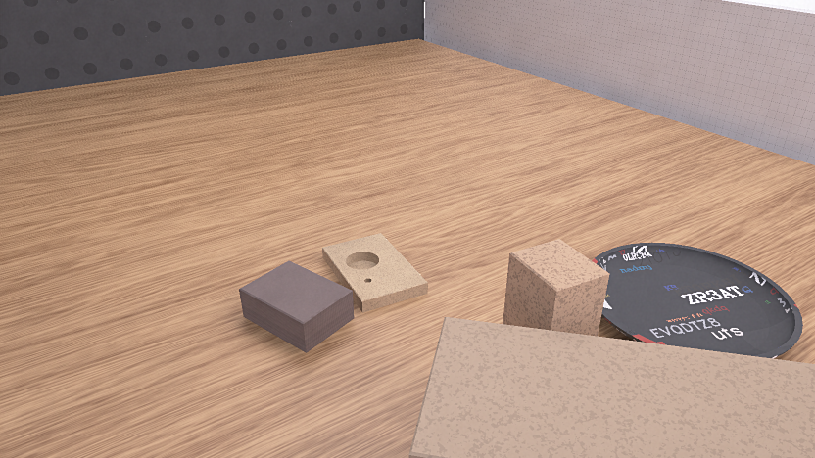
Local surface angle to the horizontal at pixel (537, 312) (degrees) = 90
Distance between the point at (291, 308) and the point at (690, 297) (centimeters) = 26.8
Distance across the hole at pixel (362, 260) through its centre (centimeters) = 2.5
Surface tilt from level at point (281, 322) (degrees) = 90
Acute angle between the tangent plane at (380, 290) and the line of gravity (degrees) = 89
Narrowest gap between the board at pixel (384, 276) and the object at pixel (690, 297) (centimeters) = 10.6
